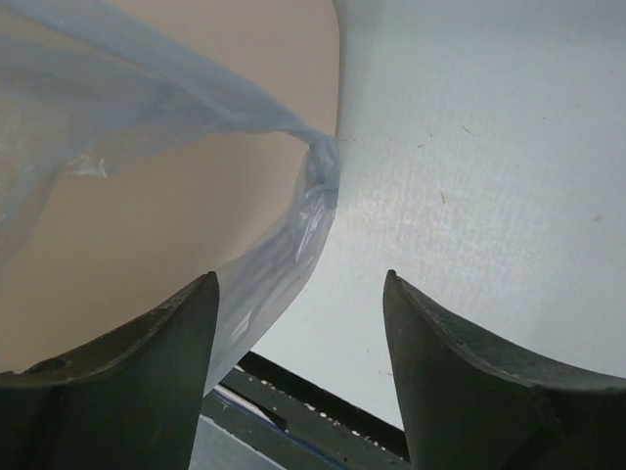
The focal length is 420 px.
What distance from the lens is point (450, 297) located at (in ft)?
0.892

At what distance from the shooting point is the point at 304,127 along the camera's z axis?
0.745 ft

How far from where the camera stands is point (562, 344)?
247mm

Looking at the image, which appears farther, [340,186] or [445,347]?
[340,186]

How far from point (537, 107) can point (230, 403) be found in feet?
1.352

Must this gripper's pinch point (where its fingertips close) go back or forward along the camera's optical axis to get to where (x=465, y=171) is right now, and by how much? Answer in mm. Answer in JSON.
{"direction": "forward", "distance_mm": 84}

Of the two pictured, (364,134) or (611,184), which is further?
(364,134)

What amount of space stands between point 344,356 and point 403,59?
22.9cm

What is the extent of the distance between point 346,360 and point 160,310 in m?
0.264

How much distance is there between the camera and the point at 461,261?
0.845ft

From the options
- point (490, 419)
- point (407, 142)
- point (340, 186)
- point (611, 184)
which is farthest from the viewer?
point (340, 186)

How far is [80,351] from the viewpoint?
0.080 m

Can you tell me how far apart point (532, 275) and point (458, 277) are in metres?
0.042

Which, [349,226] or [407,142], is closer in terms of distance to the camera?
[407,142]

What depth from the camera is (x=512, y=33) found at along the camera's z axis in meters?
0.195

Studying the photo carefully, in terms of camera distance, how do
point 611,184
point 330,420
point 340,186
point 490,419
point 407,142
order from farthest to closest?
point 330,420 > point 340,186 > point 407,142 > point 611,184 > point 490,419

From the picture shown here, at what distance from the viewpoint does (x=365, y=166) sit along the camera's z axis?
0.860 ft

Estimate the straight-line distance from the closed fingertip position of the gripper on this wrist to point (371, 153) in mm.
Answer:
132

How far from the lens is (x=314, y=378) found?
1.240 feet

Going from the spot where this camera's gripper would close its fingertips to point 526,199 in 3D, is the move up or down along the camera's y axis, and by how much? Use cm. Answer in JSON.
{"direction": "up", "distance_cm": 3.6}

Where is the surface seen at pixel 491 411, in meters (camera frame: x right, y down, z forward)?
(0.028, 0.027, 0.066)

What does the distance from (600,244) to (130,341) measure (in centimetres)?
22.5

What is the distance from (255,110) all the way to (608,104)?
0.159 meters

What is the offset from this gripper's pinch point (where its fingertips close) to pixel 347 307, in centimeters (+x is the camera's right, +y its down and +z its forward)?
(3.1, 3.8, 17.1)

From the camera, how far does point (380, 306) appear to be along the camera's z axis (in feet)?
0.998

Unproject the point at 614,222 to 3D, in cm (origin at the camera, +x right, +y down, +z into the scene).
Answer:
(14.8, -0.6, 20.8)

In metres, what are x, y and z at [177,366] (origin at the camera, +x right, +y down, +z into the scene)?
(-0.032, 0.031, 0.099)
